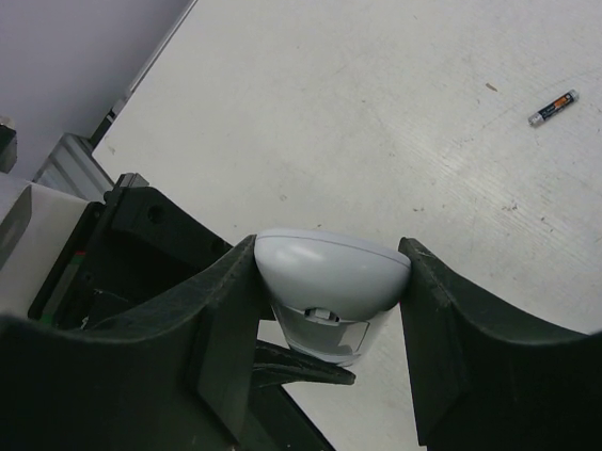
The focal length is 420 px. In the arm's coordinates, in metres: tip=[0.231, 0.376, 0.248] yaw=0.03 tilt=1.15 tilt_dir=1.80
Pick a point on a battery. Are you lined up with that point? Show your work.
Battery: at (563, 101)
Spot straight below the gripper: (331, 246)
Error right in the picture ≈ 0.107 m
Error up in the picture ≈ 0.141 m
Picture right, in the arm's axes = (cos(yaw), sin(yaw)) = (cos(0.03), sin(0.03)) = (1.000, 0.030)
Picture up, in the arm's axes = (-sin(yaw), cos(yaw)) = (-0.030, 1.000)
Move = error right × picture right + error up × picture up = 0.107 × (1.000, 0.030) + 0.141 × (-0.030, 1.000) = (0.103, 0.144) m
New position = tip + move = (0.231, 0.376) + (0.103, 0.144) = (0.334, 0.520) m
Distance to move = √(0.103² + 0.144²) = 0.177 m
Lined up (within 0.02 m)? 0.177 ≥ 0.02, so no
